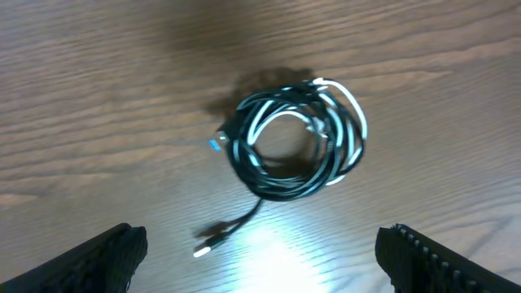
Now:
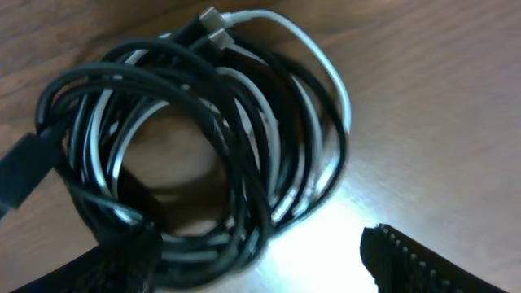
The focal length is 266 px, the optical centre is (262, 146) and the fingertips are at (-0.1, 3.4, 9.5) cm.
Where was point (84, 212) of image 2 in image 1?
[241, 156]
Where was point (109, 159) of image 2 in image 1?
[255, 134]
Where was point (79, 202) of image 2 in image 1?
[241, 150]
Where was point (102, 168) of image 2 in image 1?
[252, 137]
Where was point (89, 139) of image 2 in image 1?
[255, 121]
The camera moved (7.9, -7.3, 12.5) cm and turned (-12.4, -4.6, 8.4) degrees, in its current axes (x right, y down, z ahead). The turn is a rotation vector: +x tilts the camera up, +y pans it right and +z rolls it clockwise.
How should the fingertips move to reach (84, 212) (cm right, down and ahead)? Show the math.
Match in image 1: (241, 156)
Lens distortion: small
Corrected for the turn = (241, 156) rotated by (12.4, 4.6, -8.4) degrees = (260, 100)
Parallax in x = 260 - 84 = 176 px
Pixels from centre = 260 - 262 = -2 px
Depth = (focal length * move right - pixels from centre * move ahead) / parallax = (266 * 7.9 - (-2) * 12.5) / 176 = (2101.4 - (-25)) / 176 = 2126.4 / 176 = 12.1 cm
Right of the camera: about -8.3 cm
Down from the camera: about 3.0 cm
From the fingertips = (right, down, depth) - fingertips = (-8.3, 3.0, 12.1) - (-0.1, 3.4, 9.5) = (-8.2, -0.4, 2.6) cm
Between the fingers? no
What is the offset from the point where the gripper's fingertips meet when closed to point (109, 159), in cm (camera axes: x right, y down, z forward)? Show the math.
Match in image 1: (255, 134)
Lens distortion: small
Corrected for the turn = (255, 134) rotated by (12.4, 4.6, -8.4) degrees = (270, 75)
Parallax in x = 270 - 109 = 161 px
Pixels from centre = 270 - 262 = 8 px
Depth = (focal length * move right - pixels from centre * move ahead) / parallax = (266 * 7.9 - 8 * 12.5) / 161 = (2101.4 - 100) / 161 = 2001.4 / 161 = 12.4 cm
Right of the camera = (x - centre x) * depth / focal length = (109 - 262) * 12.4 / 266 = -7.1 cm
Down from the camera = (y - centre y) * depth / focal length = (159 - 146) * 12.4 / 266 = 0.6 cm
From the fingertips = (right, down, depth) - fingertips = (-7.1, 0.6, 12.4) - (-0.1, 3.4, 9.5) = (-7.0, -2.8, 2.9) cm
Between the fingers? no
